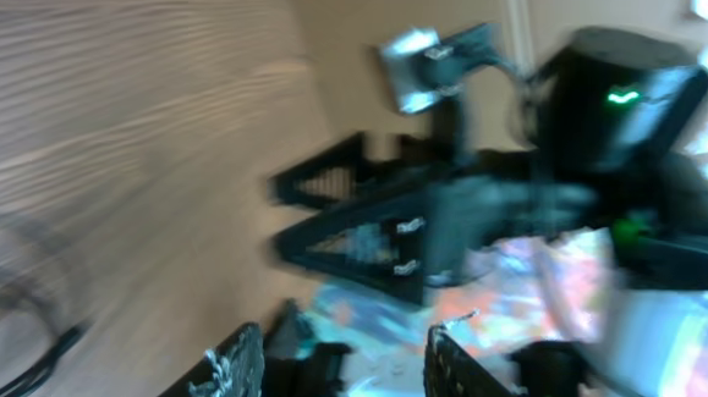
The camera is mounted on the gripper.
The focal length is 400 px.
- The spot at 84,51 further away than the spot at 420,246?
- Yes.
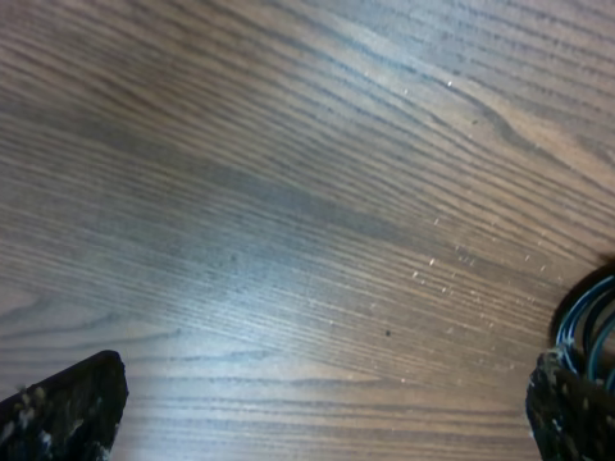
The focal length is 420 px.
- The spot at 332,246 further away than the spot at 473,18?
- Yes.
